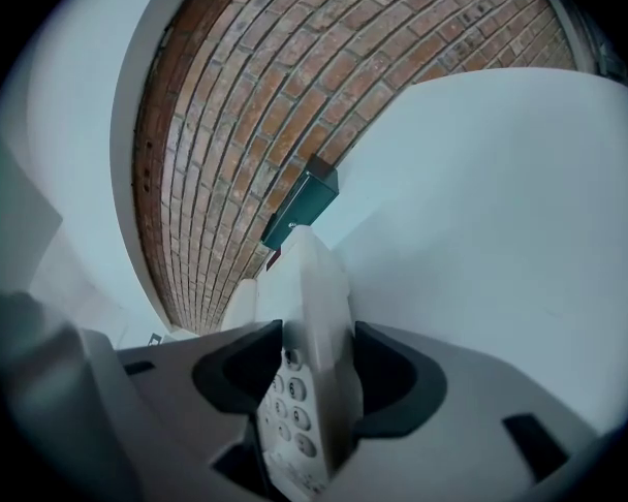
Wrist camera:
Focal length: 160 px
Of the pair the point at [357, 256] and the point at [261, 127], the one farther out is the point at [261, 127].
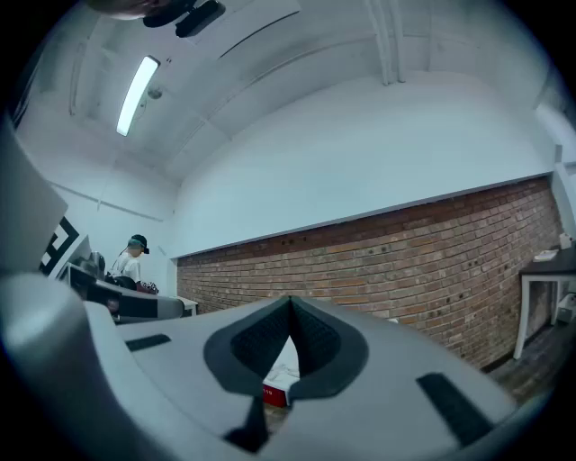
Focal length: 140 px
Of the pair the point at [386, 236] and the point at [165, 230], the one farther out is the point at [165, 230].
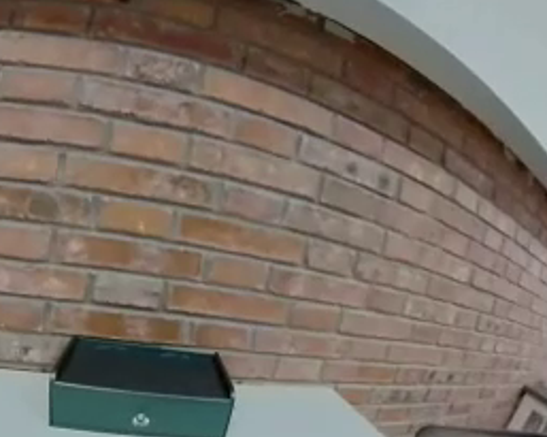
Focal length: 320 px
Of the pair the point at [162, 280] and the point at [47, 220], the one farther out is the point at [162, 280].
